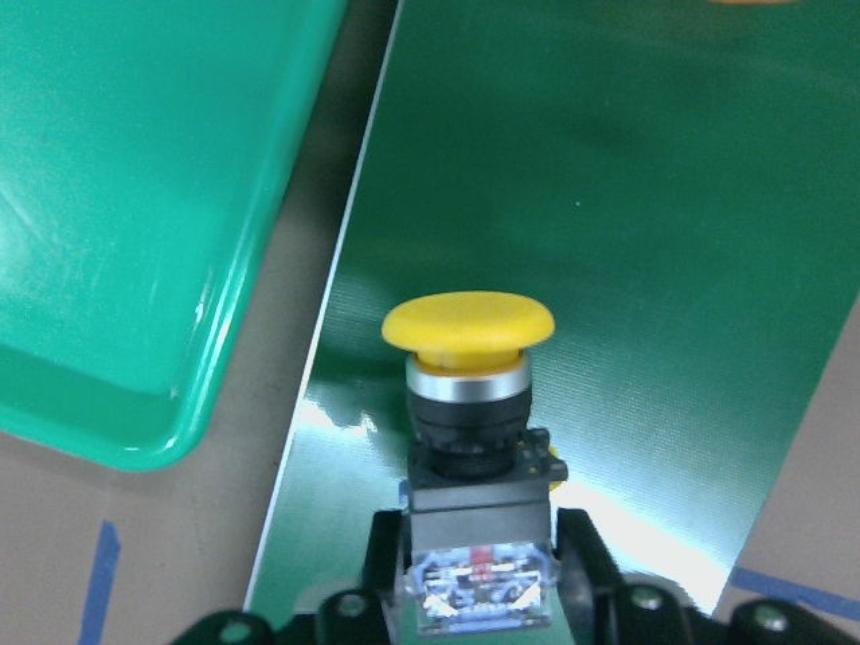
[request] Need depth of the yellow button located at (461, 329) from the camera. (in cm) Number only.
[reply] 13.7
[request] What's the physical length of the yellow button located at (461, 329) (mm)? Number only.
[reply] 39
